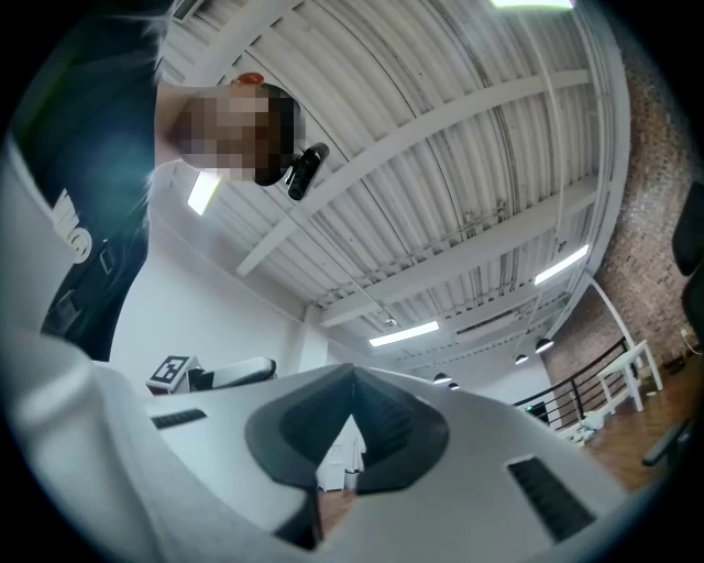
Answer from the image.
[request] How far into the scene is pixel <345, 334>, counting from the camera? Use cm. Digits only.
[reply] 374.4
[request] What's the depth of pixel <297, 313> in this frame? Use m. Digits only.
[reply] 2.875
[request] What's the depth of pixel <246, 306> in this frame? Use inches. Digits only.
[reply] 86.9
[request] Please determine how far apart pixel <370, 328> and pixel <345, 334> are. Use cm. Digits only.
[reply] 58.2
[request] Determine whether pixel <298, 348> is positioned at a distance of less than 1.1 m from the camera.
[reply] no
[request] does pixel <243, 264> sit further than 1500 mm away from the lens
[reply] yes
